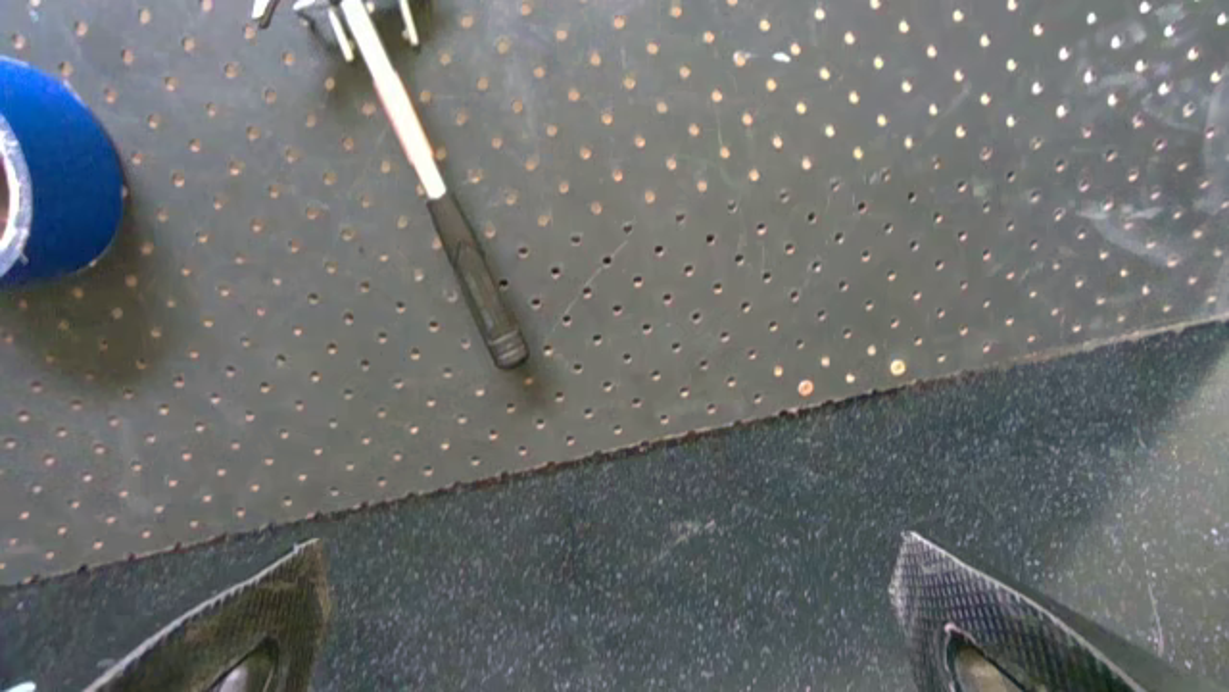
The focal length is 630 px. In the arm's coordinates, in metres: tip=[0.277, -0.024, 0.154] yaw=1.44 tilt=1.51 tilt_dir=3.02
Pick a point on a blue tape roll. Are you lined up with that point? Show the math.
Blue tape roll: pixel (58, 152)
Spot straight below the gripper: below the picture
Offset right in the picture ≈ -0.209 m
Offset up in the picture ≈ 0.171 m
Picture right, in the arm's axes = (cos(yaw), sin(yaw)) = (cos(1.44), sin(1.44)) = (0.130, 0.991)
Picture up, in the arm's axes = (-sin(yaw), cos(yaw)) = (-0.991, 0.130)
Move = offset right × picture right + offset up × picture up = -0.209 × (0.130, 0.991) + 0.171 × (-0.991, 0.130) = (-0.197, -0.185) m
Target = tip + move = (0.277, -0.024) + (-0.197, -0.185) = (0.080, -0.209) m
Length of the move = √((-0.197)² + (-0.185)²) = 0.270 m
Lined up (within 0.02 m)? 0.270 ≥ 0.02, so no
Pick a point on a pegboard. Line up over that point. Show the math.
Pegboard: pixel (830, 200)
Spot straight below the gripper: below the picture
Offset right in the picture ≈ 0.096 m
Offset up in the picture ≈ 0.230 m
Picture right, in the arm's axes = (cos(yaw), sin(yaw)) = (cos(1.44), sin(1.44)) = (0.130, 0.991)
Picture up, in the arm's axes = (-sin(yaw), cos(yaw)) = (-0.991, 0.130)
Move = offset right × picture right + offset up × picture up = 0.096 × (0.130, 0.991) + 0.230 × (-0.991, 0.130) = (-0.215, 0.125) m
Target = tip + move = (0.277, -0.024) + (-0.215, 0.125) = (0.062, 0.101) m
Length of the move = √((-0.215)² + 0.125²) = 0.249 m
Lined up before moving (within 0.02 m)? 0.249 ≥ 0.02, so no
